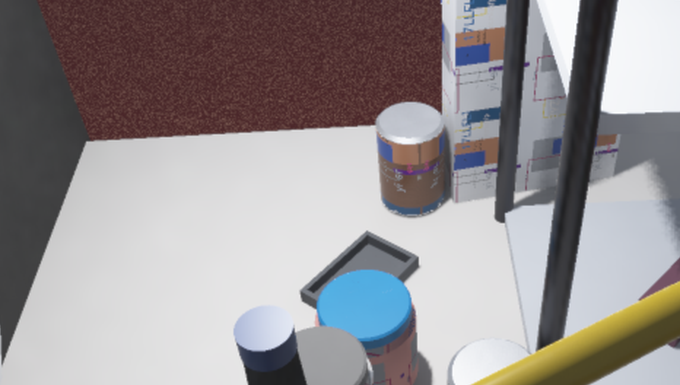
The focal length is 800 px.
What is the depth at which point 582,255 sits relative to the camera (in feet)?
2.676

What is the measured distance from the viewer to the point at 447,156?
91.2 cm

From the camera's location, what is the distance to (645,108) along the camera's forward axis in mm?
480

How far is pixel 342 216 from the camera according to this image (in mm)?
919

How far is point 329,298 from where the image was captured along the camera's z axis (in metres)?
0.695

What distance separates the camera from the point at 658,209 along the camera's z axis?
0.858 metres

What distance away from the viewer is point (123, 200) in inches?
38.31

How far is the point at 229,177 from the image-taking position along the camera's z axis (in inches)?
38.97

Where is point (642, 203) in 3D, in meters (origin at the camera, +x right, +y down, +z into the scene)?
(0.340, 0.011, 0.868)

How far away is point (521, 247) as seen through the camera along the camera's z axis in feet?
2.735

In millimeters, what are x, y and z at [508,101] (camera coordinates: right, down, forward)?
(166, -90, 781)
